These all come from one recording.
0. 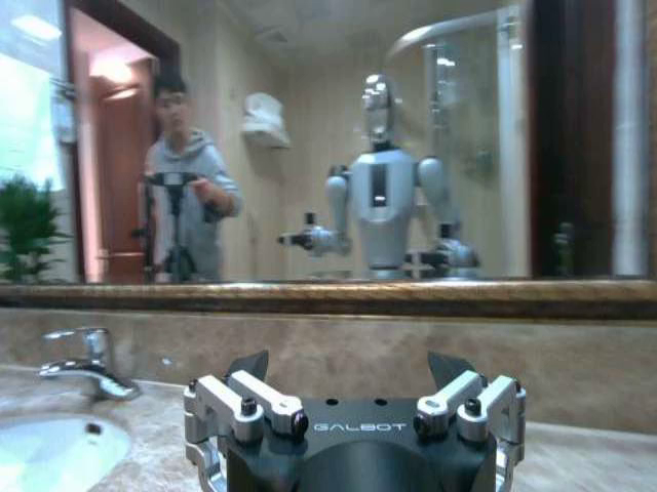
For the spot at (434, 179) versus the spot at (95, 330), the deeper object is the spot at (434, 179).
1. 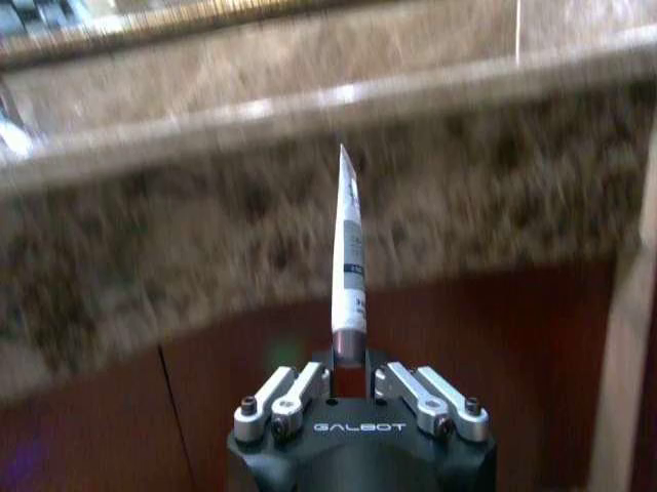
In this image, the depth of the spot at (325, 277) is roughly forty-six centimetres.
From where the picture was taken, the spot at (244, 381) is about fifty-three centimetres away.
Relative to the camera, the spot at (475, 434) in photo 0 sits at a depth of twelve centimetres.
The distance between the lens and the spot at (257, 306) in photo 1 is fifty centimetres.
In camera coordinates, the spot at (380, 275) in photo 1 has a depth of forty-six centimetres.
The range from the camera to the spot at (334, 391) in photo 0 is fifty-five centimetres.
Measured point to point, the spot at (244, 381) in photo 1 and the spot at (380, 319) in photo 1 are twenty-three centimetres apart.
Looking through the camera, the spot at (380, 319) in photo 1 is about forty-eight centimetres away.
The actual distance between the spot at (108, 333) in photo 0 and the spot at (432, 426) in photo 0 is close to seventy-three centimetres.
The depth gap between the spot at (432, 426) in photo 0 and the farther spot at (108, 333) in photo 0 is fifty-four centimetres.
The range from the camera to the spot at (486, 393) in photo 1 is fifty-two centimetres.
